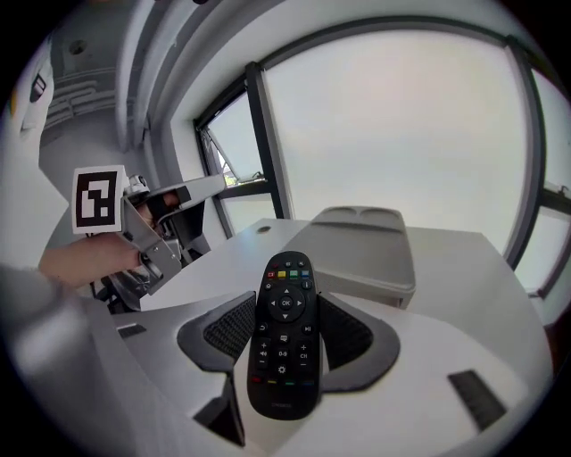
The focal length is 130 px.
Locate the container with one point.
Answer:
(361, 254)

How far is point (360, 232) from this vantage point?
234mm

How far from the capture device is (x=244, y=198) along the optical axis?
121.1 cm

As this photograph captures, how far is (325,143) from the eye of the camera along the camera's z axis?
66.5 cm

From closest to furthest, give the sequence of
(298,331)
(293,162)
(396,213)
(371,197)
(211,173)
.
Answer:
1. (298,331)
2. (396,213)
3. (371,197)
4. (293,162)
5. (211,173)

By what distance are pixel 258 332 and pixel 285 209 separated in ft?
2.888

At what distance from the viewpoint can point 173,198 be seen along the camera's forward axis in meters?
0.121

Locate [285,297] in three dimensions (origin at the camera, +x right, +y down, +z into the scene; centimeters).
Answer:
(-0.1, 5.6, 9.9)

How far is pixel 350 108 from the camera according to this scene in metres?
0.511

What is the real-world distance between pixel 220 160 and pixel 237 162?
0.227 meters

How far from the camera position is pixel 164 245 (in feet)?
0.420

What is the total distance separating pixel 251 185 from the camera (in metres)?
1.014

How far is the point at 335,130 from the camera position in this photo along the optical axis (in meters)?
0.606

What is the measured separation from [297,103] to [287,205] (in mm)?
663

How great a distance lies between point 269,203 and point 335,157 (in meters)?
0.596

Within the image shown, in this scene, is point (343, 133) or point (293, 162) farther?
point (293, 162)

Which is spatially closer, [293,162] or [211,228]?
[293,162]

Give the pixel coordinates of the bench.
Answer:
(473, 263)

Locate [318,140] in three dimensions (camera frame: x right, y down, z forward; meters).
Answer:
(0.176, -0.490, 0.675)
